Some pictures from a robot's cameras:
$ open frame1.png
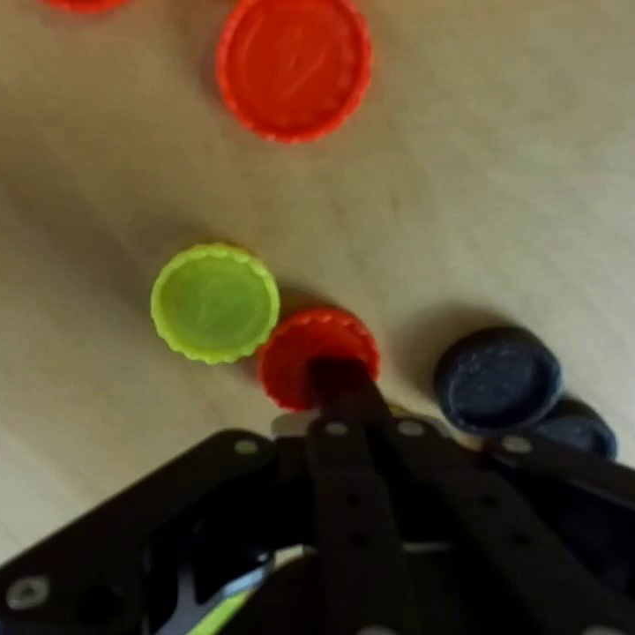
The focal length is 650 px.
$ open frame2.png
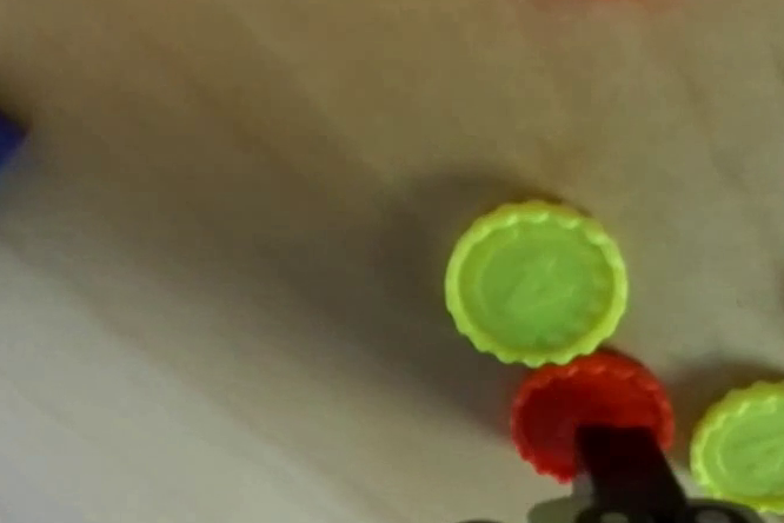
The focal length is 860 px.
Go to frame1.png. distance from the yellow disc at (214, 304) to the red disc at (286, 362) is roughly 2.4 cm
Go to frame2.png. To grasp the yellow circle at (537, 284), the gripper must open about 3.2 cm.
